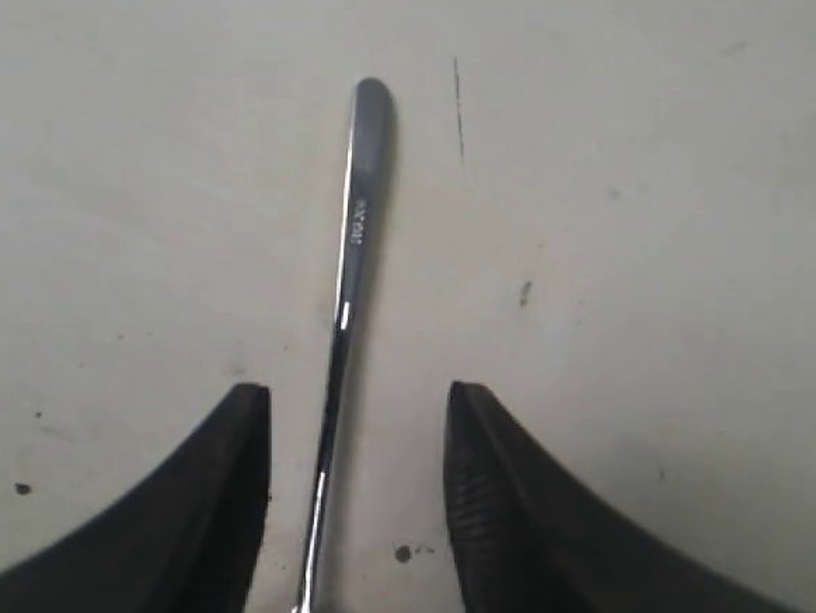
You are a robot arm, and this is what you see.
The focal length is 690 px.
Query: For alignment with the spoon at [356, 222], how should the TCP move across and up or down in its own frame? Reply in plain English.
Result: 0.1 centimeters left and 1.2 centimeters up in the tool frame.
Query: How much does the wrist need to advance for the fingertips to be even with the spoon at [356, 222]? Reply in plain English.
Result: About 8.1 centimeters along the axis.
